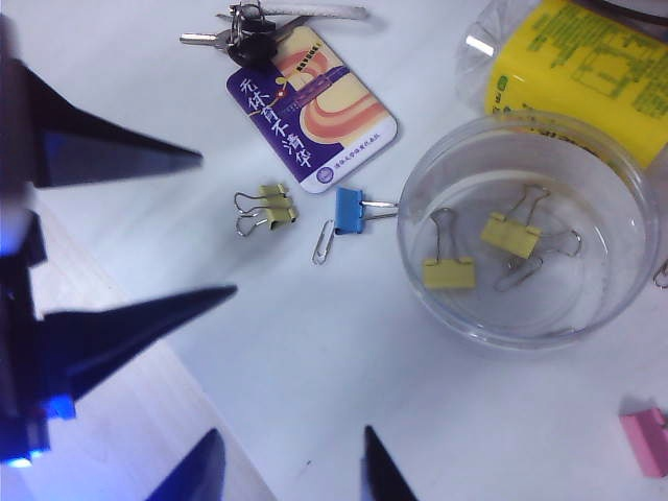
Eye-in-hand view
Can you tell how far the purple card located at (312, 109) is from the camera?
~0.298 m
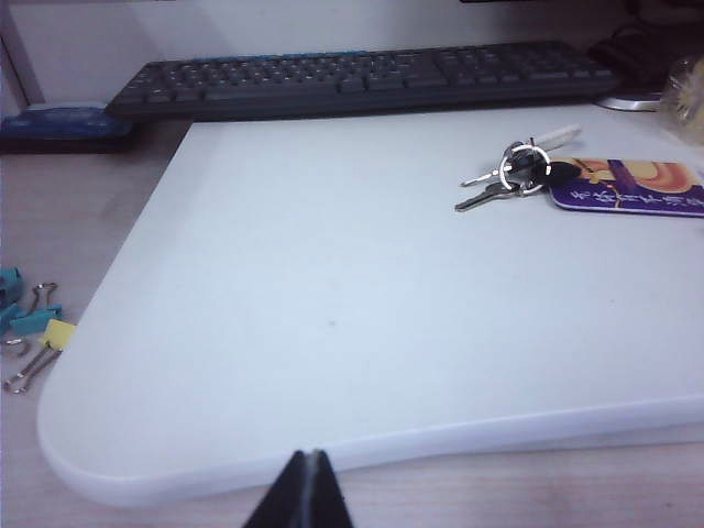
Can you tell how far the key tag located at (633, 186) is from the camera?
~0.327 m
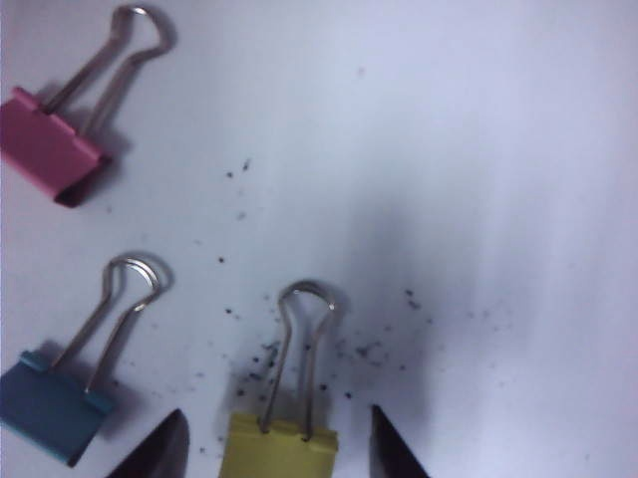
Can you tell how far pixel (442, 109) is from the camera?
~0.111 m
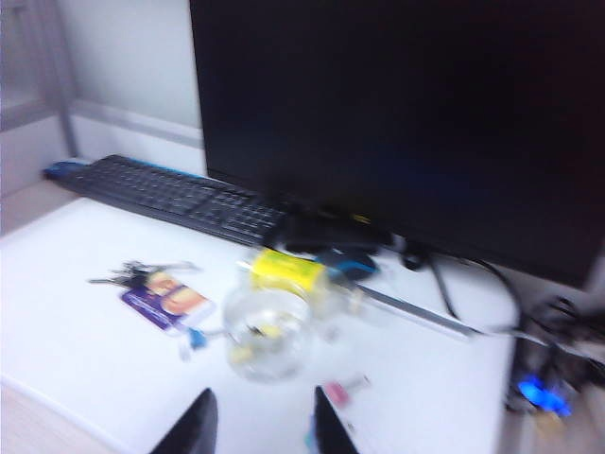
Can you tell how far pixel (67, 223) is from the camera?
~0.701 m
